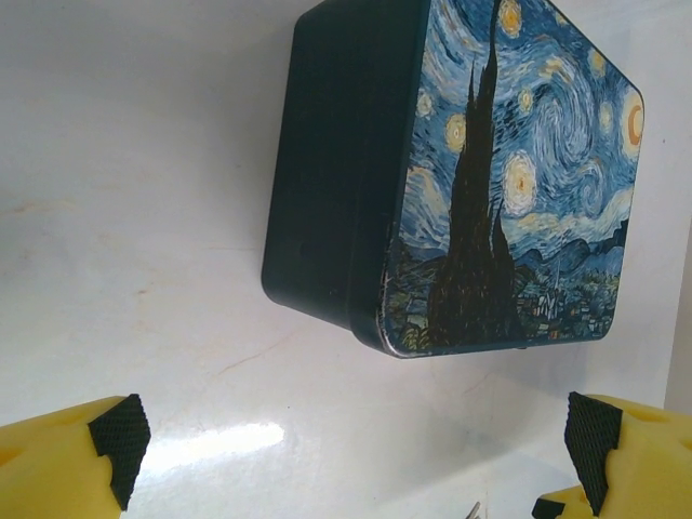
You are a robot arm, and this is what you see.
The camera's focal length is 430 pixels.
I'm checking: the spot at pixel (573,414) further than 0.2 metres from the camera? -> nope
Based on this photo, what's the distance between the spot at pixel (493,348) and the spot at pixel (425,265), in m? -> 0.051 metres
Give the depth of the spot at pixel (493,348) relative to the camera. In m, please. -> 0.153 metres
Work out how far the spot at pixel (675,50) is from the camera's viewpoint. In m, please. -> 0.461 metres
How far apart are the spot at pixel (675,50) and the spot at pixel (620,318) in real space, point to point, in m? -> 0.300 metres
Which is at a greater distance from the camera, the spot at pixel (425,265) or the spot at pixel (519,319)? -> the spot at pixel (519,319)
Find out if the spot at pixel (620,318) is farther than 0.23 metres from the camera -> yep
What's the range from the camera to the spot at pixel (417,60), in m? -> 0.115 metres
